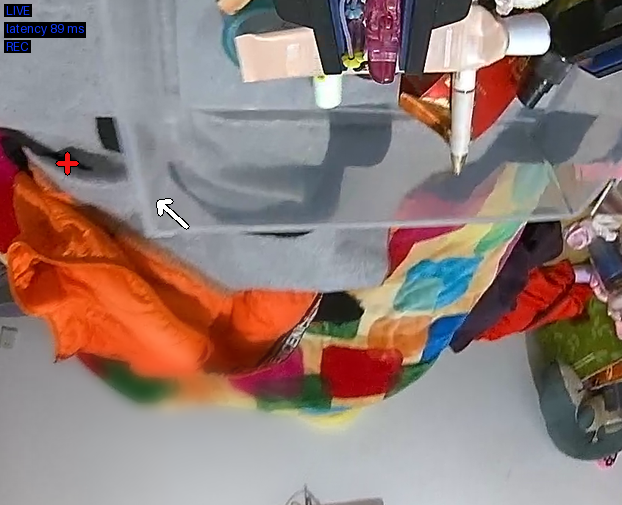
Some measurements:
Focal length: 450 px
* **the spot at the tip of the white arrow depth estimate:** 21.3 cm
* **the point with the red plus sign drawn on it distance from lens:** 35.1 cm
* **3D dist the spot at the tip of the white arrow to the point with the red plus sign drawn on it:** 20.1 cm
